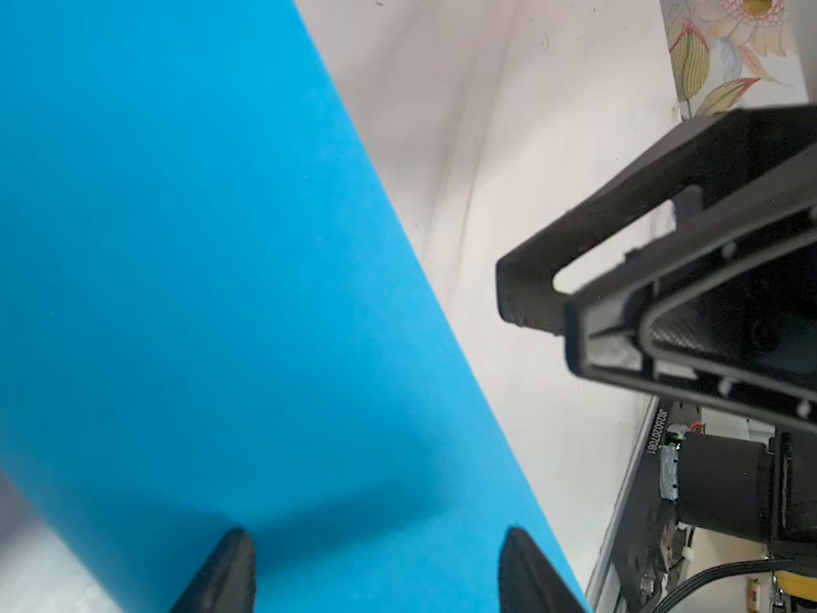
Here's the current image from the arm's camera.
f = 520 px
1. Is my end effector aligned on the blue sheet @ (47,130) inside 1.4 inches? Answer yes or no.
no
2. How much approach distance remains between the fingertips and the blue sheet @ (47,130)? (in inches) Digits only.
0.9
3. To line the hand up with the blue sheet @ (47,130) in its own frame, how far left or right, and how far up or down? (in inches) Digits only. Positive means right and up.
(-2.0, 2.7)
